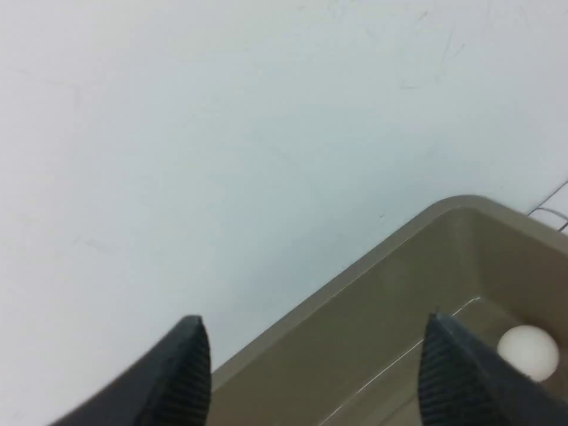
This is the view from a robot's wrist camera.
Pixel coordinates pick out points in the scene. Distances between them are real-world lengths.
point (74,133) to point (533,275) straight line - 31 centimeters
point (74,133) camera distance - 26 centimeters
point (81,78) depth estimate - 25 centimeters
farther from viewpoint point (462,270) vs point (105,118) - point (462,270)
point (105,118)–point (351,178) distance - 16 centimeters
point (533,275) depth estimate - 37 centimeters
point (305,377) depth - 38 centimeters
